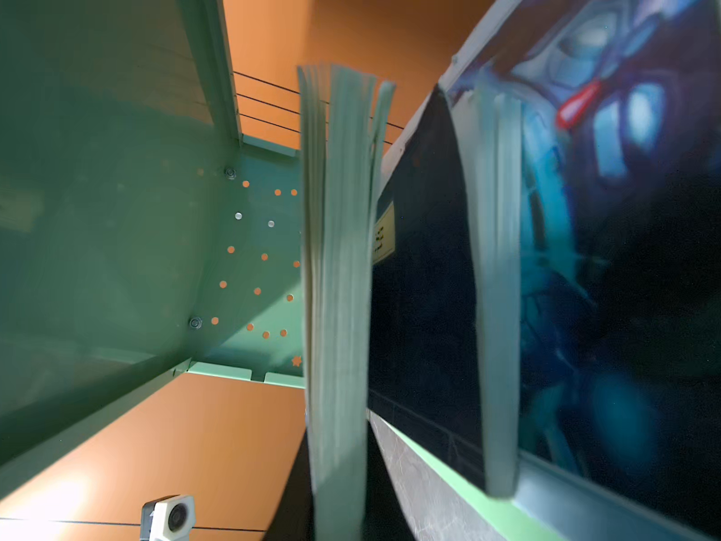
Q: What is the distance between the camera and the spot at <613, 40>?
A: The camera is 8.2 cm from the spot at <613, 40>.
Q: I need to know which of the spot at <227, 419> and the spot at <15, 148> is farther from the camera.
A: The more distant is the spot at <227, 419>.
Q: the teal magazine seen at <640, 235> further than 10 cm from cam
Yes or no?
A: no
